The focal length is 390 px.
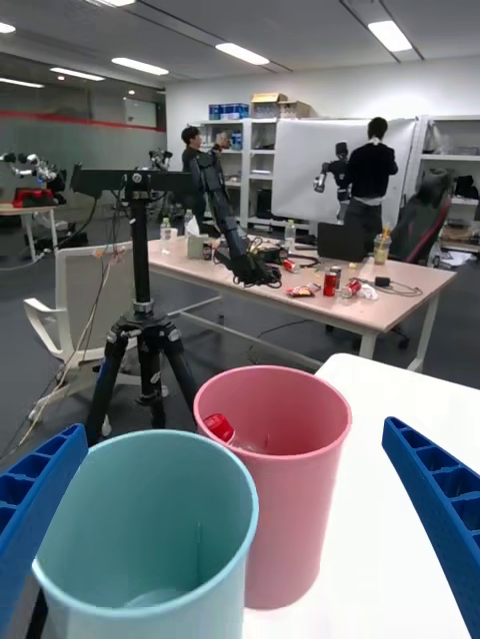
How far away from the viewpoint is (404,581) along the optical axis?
0.464 metres

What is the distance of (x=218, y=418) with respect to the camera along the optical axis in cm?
41.0

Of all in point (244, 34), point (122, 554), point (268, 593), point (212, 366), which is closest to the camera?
point (122, 554)

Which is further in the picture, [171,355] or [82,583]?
[171,355]

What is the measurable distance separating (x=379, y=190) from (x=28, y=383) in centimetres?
391.0

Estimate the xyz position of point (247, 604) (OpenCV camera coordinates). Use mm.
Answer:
(10, 316, 432)

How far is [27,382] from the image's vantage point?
247.9cm

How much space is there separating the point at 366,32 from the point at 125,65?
4.261 metres

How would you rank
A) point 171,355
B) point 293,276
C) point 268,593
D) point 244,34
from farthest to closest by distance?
point 244,34, point 293,276, point 171,355, point 268,593

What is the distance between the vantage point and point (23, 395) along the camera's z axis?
2334mm

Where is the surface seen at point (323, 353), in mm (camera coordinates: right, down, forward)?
(610, 234, 2804)

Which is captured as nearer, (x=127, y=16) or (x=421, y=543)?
(x=421, y=543)

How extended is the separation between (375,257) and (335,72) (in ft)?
18.388

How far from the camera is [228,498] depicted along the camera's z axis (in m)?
0.343

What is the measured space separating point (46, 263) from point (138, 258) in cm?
502.6

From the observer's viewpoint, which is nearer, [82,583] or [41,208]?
[82,583]

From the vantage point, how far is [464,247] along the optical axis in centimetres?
336.0

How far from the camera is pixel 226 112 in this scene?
288.50 inches

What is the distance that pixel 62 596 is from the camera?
0.226 m

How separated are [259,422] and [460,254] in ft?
20.504

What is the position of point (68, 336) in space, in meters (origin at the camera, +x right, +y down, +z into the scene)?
(-0.789, 0.073, 1.818)

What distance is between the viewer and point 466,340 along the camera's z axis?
3054 millimetres

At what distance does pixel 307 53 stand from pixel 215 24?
1589 mm
